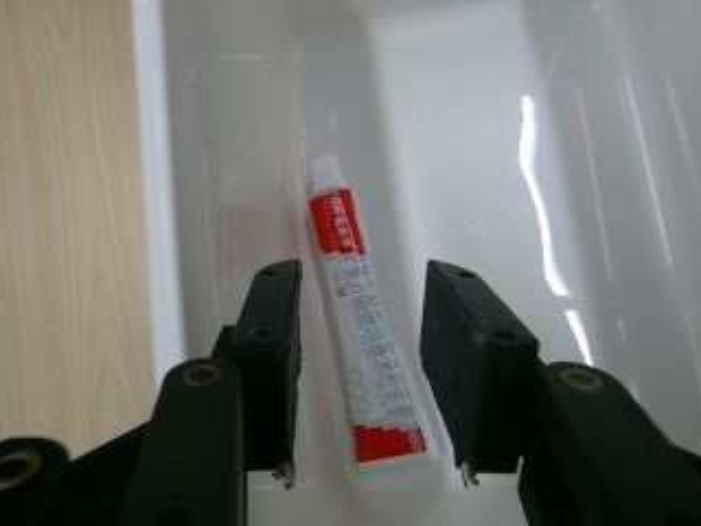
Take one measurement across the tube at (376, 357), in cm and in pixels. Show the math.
Real size ≈ 13.3 cm
Opposite edges: (339, 166), (397, 463)
Apparent size = √((397 - 339)² + (463 - 166)²) = 303 px
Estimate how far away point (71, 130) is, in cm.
25.9
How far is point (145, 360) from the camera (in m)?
0.235
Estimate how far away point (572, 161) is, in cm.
21.5
